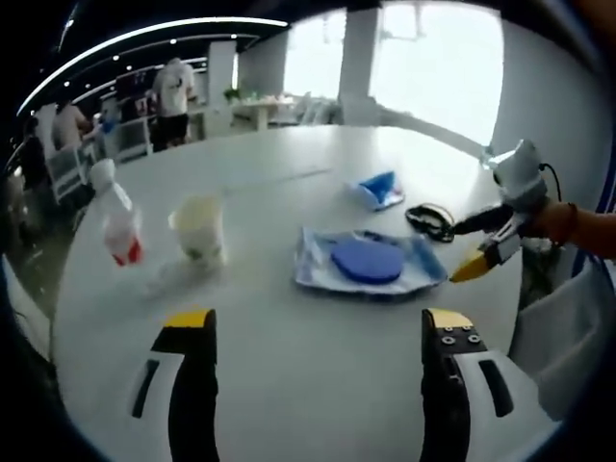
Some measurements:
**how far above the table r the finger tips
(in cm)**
9.0

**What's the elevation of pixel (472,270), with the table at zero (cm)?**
7.7

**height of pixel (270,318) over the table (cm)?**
0.0

